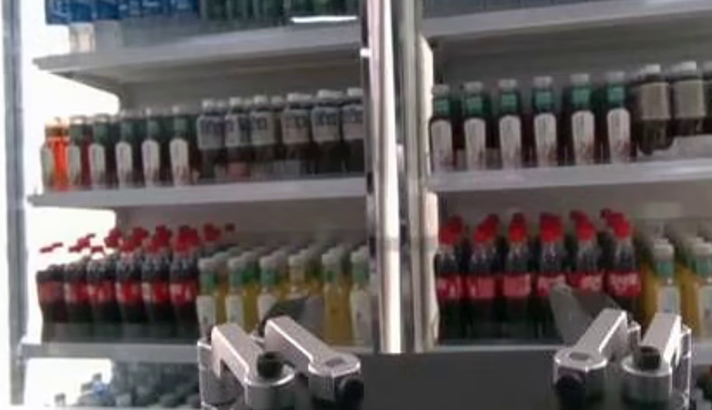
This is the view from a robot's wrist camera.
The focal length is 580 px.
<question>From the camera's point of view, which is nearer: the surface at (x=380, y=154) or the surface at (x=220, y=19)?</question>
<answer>the surface at (x=380, y=154)</answer>
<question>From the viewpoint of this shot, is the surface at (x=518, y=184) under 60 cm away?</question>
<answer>no</answer>
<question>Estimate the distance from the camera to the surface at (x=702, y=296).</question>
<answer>103.3 cm</answer>
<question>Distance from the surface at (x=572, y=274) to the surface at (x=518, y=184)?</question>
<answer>21.1 cm</answer>
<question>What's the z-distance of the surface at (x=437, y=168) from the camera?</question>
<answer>121.5 cm</answer>
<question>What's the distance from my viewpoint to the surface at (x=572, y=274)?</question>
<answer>112.1 cm</answer>
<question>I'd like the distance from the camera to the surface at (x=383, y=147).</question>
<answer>110.7 cm</answer>
